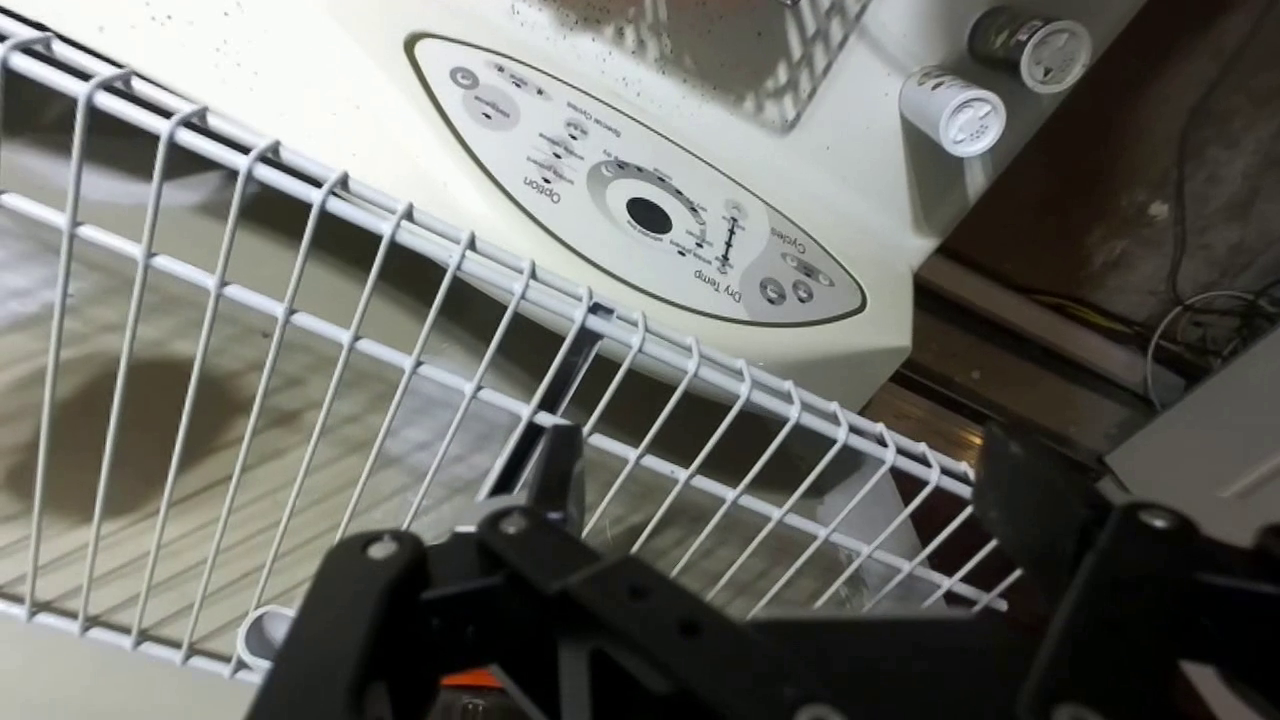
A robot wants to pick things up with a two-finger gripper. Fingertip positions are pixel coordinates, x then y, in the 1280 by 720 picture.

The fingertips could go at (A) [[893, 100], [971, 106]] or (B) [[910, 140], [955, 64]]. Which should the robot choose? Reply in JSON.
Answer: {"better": "B", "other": "finger_hits_object"}

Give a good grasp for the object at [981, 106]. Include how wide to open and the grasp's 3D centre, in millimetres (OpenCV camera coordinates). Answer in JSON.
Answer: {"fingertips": [[926, 158], [985, 69]], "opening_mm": 62, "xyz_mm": [204, -164, 482]}

